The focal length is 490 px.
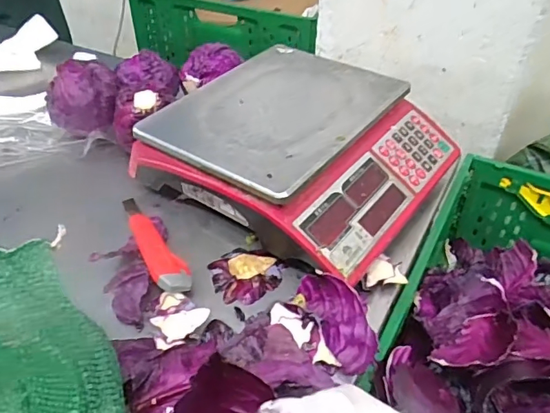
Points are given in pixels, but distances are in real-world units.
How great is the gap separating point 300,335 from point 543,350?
0.829ft

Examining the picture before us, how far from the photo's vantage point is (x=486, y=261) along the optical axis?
88.0cm

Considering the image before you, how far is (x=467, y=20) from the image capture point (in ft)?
3.461

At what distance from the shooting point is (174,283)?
1.644ft

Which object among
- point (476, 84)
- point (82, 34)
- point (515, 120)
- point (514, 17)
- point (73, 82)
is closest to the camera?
point (73, 82)

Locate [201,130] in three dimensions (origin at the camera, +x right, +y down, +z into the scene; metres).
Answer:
(-0.089, -0.091, 0.589)

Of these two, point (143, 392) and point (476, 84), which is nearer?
point (143, 392)

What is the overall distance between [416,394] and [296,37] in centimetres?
102.5

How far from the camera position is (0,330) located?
0.373 m

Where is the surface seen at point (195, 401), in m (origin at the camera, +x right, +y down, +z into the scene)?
(-0.062, 0.153, 0.386)

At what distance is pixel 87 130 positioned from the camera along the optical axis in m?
0.692

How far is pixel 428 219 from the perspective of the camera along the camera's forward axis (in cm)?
62.4

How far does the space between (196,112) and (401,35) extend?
28.02 inches

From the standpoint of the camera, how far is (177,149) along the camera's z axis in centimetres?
54.5

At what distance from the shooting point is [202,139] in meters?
0.579

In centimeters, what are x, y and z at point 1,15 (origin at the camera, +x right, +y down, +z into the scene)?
(-63.3, -44.2, 113.6)

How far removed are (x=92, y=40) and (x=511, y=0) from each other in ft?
6.082

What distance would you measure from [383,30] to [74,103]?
0.759 meters

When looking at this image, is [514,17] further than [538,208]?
Yes

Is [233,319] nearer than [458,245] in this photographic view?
Yes

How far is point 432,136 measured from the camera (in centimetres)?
65.3

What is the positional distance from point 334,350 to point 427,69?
2.917 feet

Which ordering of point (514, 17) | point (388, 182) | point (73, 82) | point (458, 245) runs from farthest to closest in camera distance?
point (514, 17), point (458, 245), point (73, 82), point (388, 182)
